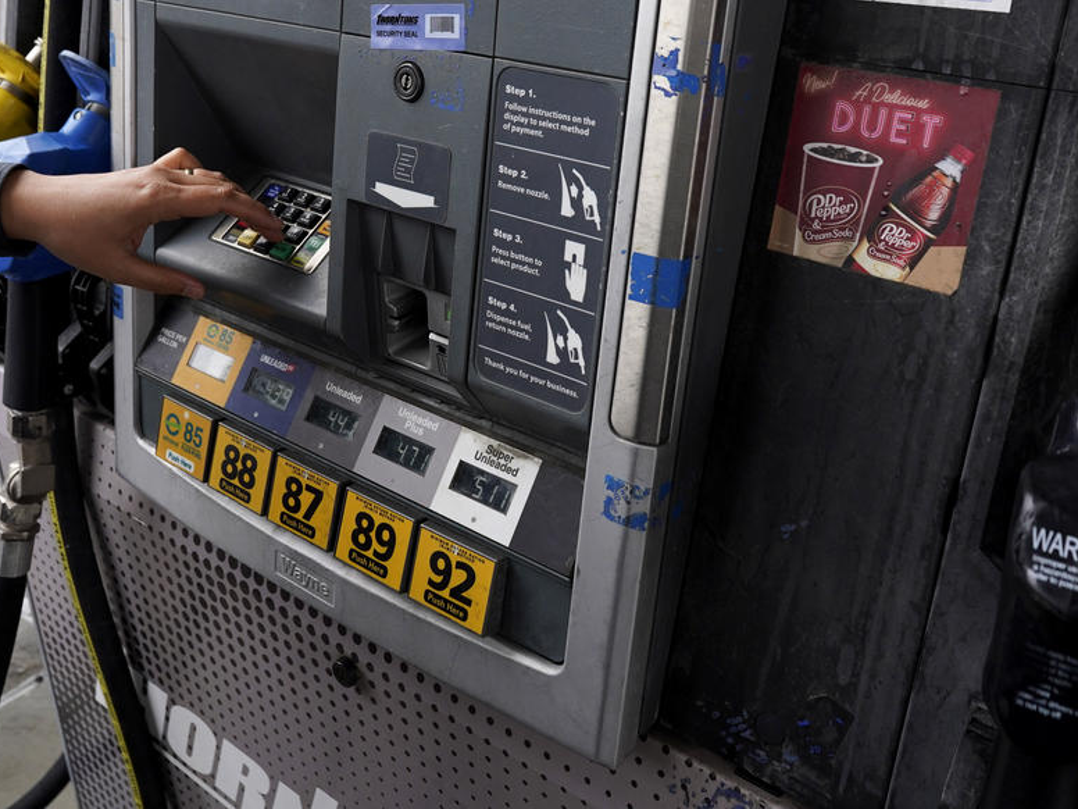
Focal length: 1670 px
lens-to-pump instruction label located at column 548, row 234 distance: 127 cm
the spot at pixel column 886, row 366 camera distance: 122 cm
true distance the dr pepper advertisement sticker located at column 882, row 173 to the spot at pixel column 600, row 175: 20 cm
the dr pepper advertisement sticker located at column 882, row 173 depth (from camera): 119 cm
